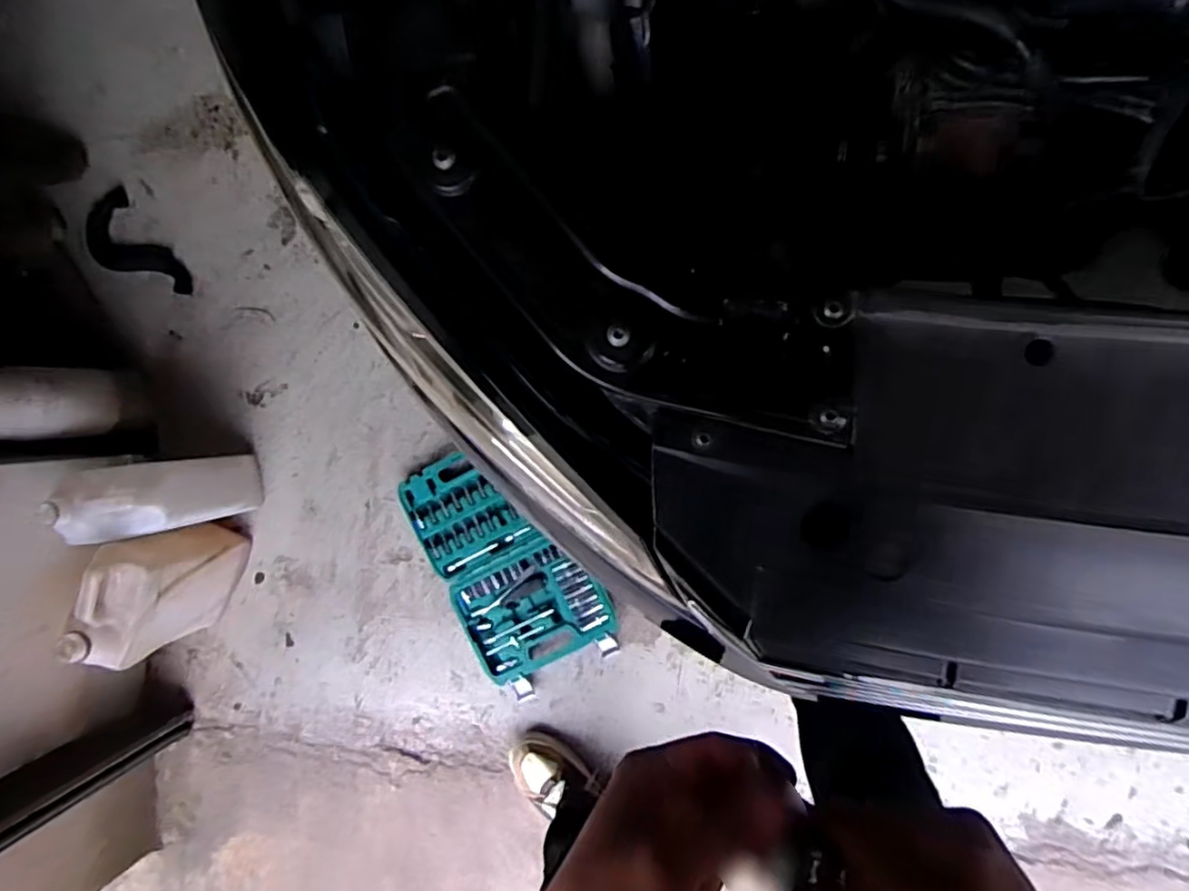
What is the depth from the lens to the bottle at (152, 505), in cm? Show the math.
Edges: (43, 512), (261, 475)
Physical size parallel to the image plane ≈ 34.5 cm
Size in the image = √((261 - 43)² + (512 - 475)²) = 221 px
Focal length ≈ 680 px
Depth = focal length · physical size / size in the image = 680 · 34.5 / 221 = 106.2 cm
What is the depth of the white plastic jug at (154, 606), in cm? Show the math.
Edges: (58, 655), (248, 540)
Physical size parallel to the image plane ≈ 35.7 cm
Size in the image = √((248 - 58)² + (655 - 540)²) = 222 px
Depth = focal length · physical size / size in the image = 680 · 35.7 / 222 = 109.4 cm
